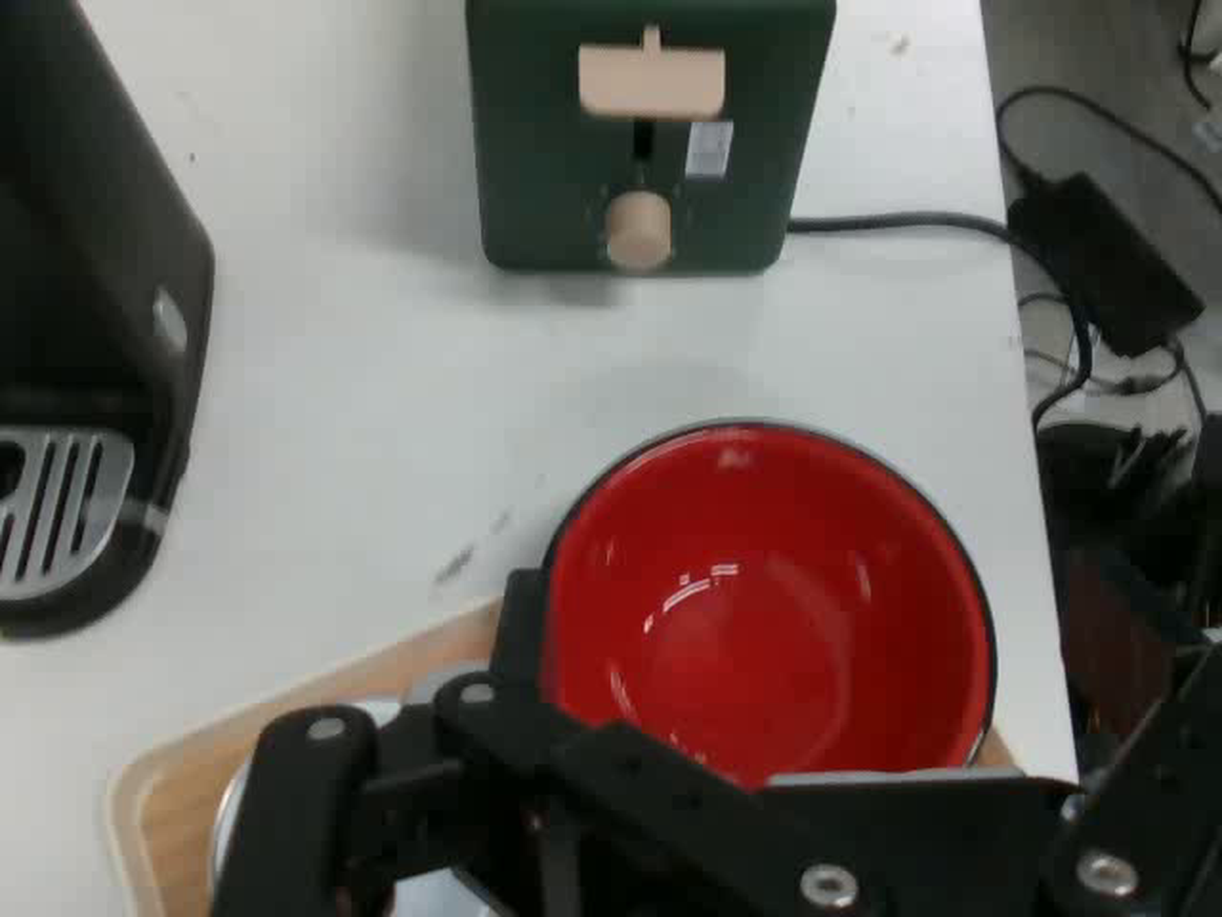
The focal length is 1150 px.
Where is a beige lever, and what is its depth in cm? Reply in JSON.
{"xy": [652, 81], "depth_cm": 38.1}
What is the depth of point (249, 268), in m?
0.52
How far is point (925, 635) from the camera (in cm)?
40.8
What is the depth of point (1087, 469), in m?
1.05
